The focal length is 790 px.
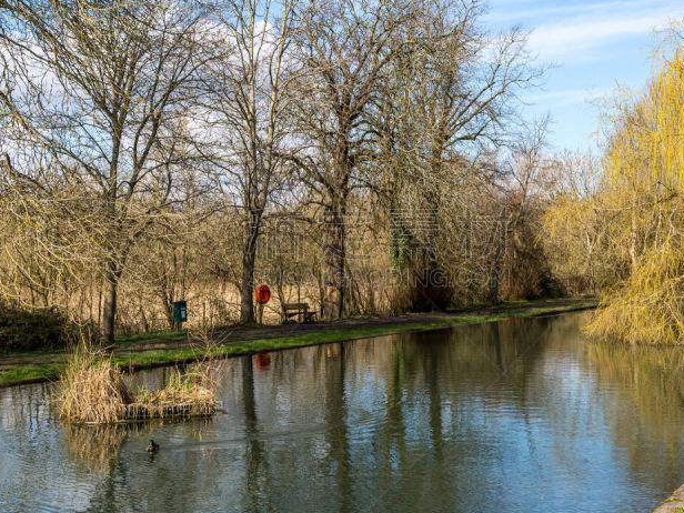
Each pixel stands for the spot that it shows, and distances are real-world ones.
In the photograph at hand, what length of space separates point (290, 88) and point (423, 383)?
14.0 m

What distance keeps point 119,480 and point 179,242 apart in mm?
12756

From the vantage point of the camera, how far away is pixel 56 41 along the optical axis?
10130 mm

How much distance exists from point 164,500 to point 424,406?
5724 mm

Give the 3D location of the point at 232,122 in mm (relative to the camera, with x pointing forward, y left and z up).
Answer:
(24945, 3410, 4184)

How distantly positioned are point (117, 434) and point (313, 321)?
1702cm

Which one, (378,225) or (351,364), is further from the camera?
(378,225)

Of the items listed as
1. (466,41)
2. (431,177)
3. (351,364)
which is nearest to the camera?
(351,364)

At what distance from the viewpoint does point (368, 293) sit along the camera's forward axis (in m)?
31.6

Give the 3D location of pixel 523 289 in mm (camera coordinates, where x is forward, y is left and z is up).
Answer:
(44187, -10205, -1841)

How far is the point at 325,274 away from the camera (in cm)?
2952

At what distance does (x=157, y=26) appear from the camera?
1248cm

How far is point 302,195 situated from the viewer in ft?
100

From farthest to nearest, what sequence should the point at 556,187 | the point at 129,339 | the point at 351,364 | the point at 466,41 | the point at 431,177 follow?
the point at 556,187
the point at 466,41
the point at 431,177
the point at 129,339
the point at 351,364

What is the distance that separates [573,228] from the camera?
37.1 meters

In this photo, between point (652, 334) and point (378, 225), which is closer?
point (652, 334)

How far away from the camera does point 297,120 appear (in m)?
27.1

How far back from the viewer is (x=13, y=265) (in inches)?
347

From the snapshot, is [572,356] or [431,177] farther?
[431,177]

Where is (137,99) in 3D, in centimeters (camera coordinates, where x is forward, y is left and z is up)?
(1259, 321, 247)

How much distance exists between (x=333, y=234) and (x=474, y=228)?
9.81m

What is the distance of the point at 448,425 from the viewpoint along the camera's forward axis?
11113 millimetres

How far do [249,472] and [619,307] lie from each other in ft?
47.6
